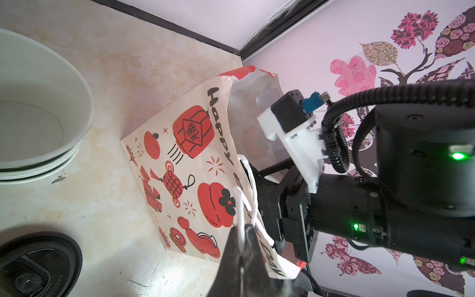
To get closer to the black lid, which way should the gripper slide sideways in the camera's view, right or left?
Answer: Left
In the picture, is moving to the black lid from the centre a move towards or away from the right edge?
Answer: Away from
